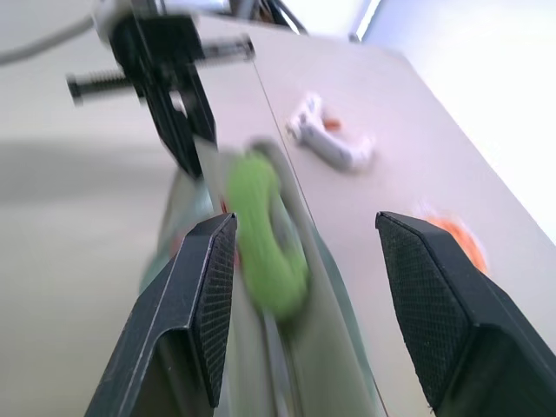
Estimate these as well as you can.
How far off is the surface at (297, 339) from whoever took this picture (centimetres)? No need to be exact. 15 cm.
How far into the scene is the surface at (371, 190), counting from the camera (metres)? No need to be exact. 0.47 m.
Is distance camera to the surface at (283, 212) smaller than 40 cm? Yes.
